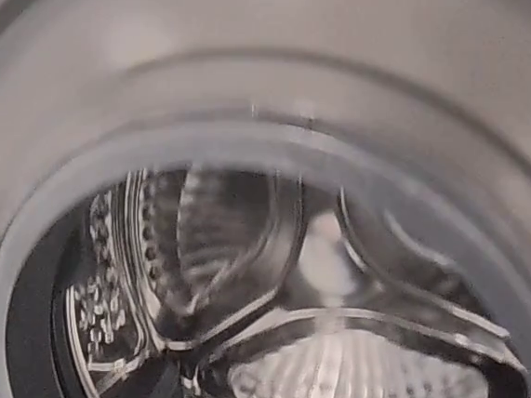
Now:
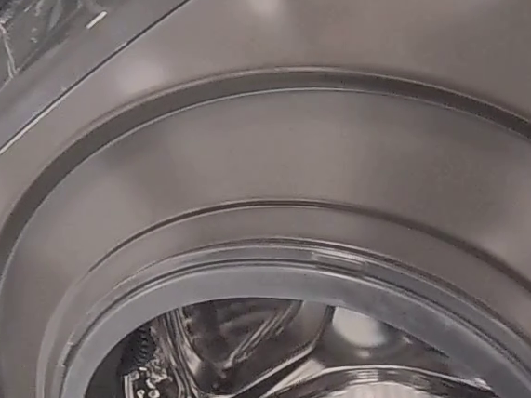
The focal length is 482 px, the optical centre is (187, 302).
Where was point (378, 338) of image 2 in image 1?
[349, 286]
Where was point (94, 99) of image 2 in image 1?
out of view
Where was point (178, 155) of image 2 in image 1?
[116, 8]
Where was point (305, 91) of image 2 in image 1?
out of view
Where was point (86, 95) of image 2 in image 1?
out of view
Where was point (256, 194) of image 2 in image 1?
[200, 48]
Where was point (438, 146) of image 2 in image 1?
out of view
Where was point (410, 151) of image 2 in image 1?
out of view
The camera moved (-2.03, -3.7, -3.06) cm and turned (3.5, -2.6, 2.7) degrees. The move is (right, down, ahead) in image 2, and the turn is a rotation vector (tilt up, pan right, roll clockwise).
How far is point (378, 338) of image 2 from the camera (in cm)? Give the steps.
Match in image 1: (349, 286)
Lens distortion: too large to triangulate
Depth by eye ≈ 49.3 cm
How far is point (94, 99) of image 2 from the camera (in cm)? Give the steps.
Match in image 1: out of view, so can't triangulate
Depth by eye ≈ 19.9 cm
